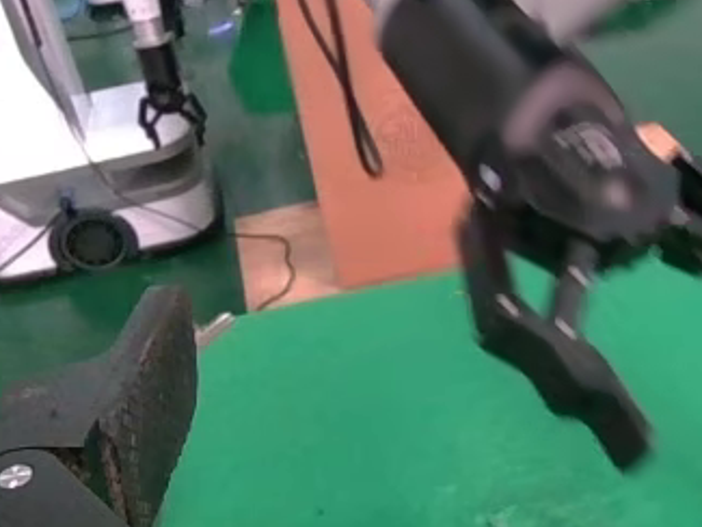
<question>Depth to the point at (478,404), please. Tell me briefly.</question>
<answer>Estimated at 0.73 m.</answer>
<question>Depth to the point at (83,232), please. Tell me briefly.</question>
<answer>Estimated at 2.17 m.</answer>
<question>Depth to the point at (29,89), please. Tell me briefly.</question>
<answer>Estimated at 2.08 m.</answer>
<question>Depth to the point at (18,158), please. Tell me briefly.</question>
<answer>Estimated at 2.14 m.</answer>
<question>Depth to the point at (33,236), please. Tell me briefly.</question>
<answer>Estimated at 2.19 m.</answer>
